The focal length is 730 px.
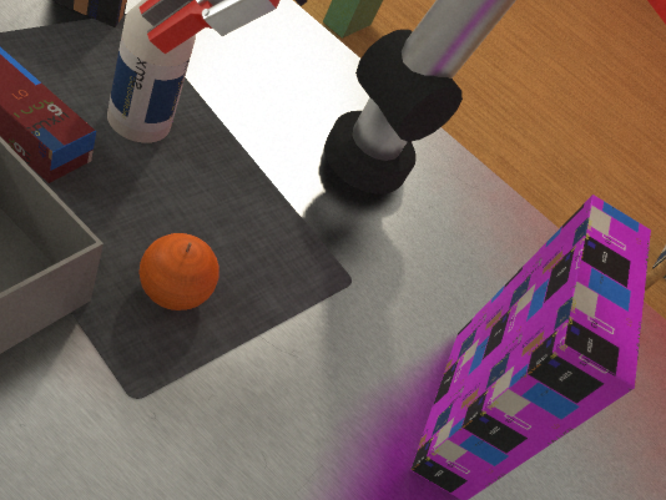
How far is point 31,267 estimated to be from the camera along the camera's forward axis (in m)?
0.588

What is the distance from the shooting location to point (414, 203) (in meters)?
0.811

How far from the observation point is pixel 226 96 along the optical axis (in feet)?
2.627

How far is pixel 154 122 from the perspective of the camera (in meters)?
0.697

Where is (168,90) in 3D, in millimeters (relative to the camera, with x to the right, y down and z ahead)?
(-150, -146, 671)

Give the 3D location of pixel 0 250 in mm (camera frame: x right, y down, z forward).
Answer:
(-265, 0, 587)

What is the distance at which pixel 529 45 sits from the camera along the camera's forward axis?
2.721 m

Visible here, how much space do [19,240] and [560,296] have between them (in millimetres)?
427

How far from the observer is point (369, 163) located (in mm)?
768

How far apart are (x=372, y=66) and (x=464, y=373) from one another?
1.030 feet

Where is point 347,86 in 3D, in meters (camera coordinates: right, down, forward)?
(0.018, -0.200, 0.893)

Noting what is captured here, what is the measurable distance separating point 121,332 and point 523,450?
0.326 meters

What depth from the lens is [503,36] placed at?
8.805ft

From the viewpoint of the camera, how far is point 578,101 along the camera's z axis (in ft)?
8.553

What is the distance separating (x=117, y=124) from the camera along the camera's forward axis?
0.702m

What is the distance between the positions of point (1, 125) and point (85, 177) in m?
0.080
